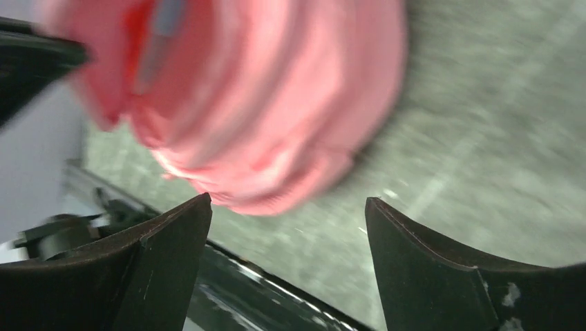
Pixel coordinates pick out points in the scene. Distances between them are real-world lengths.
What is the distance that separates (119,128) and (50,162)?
0.705ft

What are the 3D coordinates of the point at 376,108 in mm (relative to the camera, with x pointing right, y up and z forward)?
(62, 44, 239)

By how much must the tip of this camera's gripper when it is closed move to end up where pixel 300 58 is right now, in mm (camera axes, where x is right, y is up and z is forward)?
(7, 86, 42)

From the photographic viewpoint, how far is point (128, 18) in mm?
210

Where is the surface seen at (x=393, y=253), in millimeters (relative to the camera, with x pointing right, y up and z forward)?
(33, -32, 105)

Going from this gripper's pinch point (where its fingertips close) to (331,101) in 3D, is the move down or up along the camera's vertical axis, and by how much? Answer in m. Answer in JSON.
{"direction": "up", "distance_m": 0.061}

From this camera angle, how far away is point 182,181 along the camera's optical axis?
16.95 inches

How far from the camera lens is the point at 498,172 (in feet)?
0.764

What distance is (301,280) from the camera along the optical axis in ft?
1.090

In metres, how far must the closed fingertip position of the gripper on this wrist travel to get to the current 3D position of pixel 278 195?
0.118

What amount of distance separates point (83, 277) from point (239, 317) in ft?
1.192

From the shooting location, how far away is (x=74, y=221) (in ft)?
1.257

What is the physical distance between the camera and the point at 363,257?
11.55 inches

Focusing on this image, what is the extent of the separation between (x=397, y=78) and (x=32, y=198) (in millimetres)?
714

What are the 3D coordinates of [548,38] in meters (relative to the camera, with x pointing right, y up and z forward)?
(0.181, 0.091, 0.214)

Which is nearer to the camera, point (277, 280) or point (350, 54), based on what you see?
point (350, 54)

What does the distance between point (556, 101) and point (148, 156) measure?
0.498 meters

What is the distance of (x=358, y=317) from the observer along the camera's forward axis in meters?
0.299

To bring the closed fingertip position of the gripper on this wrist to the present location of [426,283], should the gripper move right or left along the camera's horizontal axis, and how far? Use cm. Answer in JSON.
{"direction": "right", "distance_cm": 3.9}

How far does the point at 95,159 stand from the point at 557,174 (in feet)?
2.202

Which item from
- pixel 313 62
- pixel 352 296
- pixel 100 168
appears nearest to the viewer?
pixel 313 62

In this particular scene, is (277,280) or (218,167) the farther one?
(277,280)

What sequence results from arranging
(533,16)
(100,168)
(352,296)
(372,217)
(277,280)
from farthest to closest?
1. (100,168)
2. (277,280)
3. (352,296)
4. (533,16)
5. (372,217)

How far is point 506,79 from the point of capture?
8.97 inches

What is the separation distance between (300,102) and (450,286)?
0.156 m

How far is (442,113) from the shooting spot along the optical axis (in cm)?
25.2

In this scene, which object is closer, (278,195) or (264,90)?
(264,90)
